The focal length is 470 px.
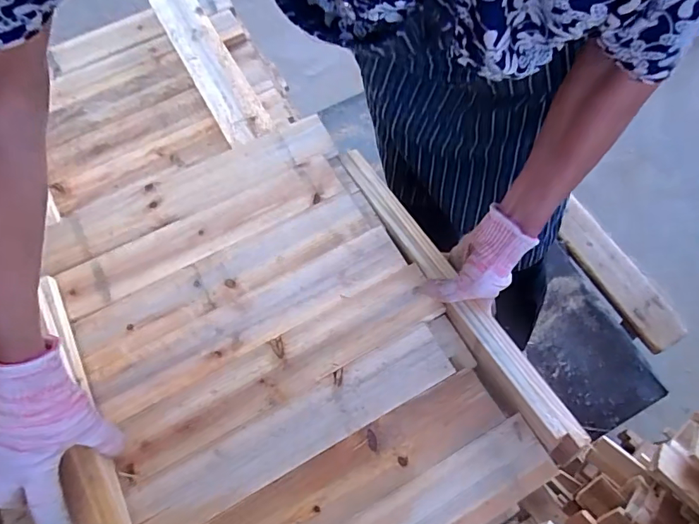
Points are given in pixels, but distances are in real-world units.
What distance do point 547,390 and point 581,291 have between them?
799 mm

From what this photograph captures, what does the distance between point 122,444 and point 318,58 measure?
7.623 ft

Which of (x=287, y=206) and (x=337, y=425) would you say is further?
(x=287, y=206)

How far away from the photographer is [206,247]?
0.64 metres

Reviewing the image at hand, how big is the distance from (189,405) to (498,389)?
0.34m

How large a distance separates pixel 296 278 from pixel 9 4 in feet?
1.15

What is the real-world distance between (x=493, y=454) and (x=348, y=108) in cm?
126.9

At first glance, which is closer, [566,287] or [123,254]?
[123,254]

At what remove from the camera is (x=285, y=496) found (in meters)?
0.48

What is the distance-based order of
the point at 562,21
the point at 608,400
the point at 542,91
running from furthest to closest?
the point at 608,400, the point at 542,91, the point at 562,21

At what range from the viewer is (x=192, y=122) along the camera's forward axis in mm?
826

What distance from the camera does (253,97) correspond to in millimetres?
791

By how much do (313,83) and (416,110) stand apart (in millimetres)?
1964

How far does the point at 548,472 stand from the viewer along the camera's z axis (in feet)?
1.42

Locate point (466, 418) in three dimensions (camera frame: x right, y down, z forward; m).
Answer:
(0.126, 0.168, 0.479)

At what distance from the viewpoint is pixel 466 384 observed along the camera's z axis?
19.56 inches

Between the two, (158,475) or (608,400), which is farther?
(608,400)

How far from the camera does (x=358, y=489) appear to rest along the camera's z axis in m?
0.46

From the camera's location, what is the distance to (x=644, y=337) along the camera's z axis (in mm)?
1325

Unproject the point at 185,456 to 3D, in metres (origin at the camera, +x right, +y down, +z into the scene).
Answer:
(-0.171, 0.209, 0.516)

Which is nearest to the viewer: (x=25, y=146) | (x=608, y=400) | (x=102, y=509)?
(x=25, y=146)

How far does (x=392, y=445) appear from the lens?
47.9cm

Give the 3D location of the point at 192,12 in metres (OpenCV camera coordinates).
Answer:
(-0.251, -0.410, 0.888)
